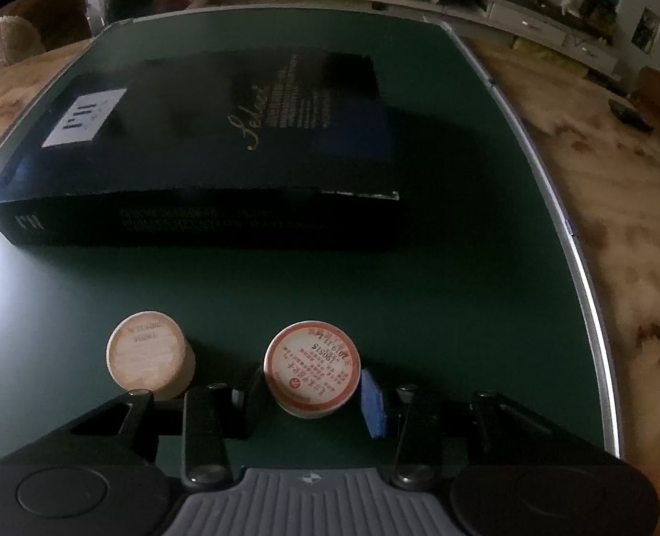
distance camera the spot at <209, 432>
approx. 69 millimeters
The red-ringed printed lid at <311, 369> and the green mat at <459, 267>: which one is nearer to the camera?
the red-ringed printed lid
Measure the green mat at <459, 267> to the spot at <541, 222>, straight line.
approx. 94 millimeters
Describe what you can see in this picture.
A gripper reaches over a dark green surface holding two small round containers and a large flat black box, with a wooden surface around it.
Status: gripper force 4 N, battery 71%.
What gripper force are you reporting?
My gripper force is 4 N.
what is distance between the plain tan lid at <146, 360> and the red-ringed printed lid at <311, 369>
approx. 75 millimeters
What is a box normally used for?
A box is normally used to store, protect or carry things.
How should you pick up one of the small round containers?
Grip it gently around its sides and keep it level.
